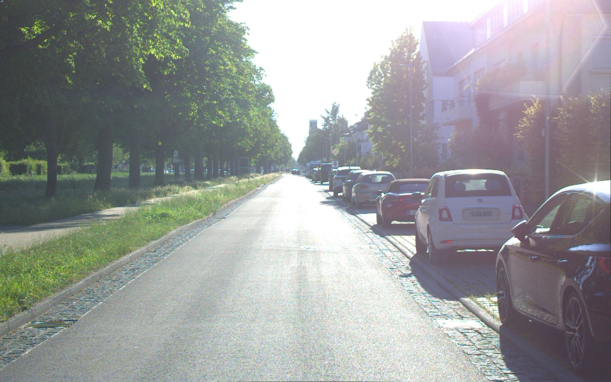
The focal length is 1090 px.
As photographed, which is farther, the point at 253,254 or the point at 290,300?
the point at 253,254

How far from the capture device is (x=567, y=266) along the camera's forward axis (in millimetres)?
8514

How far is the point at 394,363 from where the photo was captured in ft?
29.2

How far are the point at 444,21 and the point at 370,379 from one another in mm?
71736

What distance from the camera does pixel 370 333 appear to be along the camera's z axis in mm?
10500

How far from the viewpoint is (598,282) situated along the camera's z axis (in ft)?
25.4

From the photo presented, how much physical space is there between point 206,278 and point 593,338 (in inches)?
335

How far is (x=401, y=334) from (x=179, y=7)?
1814 cm

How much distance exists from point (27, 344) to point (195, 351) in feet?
5.79

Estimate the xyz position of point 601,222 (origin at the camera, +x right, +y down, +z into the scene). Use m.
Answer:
(2.27, 0.27, 8.30)

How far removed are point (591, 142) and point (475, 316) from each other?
14.3 meters

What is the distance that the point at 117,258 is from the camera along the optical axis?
17584 millimetres

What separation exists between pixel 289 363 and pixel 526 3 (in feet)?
142

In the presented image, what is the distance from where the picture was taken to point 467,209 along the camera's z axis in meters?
17.3

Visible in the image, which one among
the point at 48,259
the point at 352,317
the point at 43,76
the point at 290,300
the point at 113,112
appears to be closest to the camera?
the point at 352,317

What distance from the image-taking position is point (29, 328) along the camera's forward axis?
36.8ft

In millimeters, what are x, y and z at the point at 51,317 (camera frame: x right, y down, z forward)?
(-2802, 1437, 12126)

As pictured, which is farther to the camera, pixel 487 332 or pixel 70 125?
pixel 70 125

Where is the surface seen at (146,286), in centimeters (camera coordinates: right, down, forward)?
(-208, 132, 1452)

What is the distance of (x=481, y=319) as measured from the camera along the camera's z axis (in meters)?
11.7

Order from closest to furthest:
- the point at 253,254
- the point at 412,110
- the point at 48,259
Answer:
1. the point at 48,259
2. the point at 253,254
3. the point at 412,110

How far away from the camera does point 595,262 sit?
7.94 meters

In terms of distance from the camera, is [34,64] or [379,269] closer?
[379,269]
